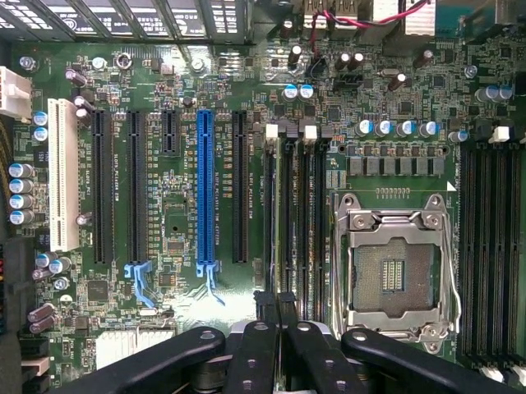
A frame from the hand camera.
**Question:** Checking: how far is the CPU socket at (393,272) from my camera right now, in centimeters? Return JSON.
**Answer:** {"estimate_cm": 20.3}

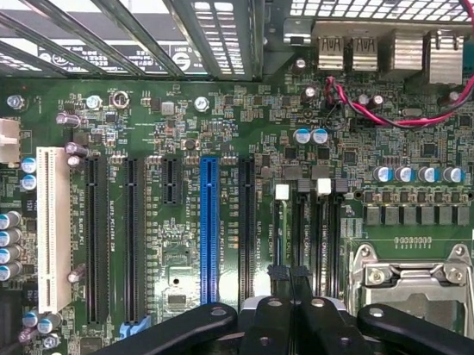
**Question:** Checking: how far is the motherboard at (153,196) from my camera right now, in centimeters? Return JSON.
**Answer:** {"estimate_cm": 18.9}

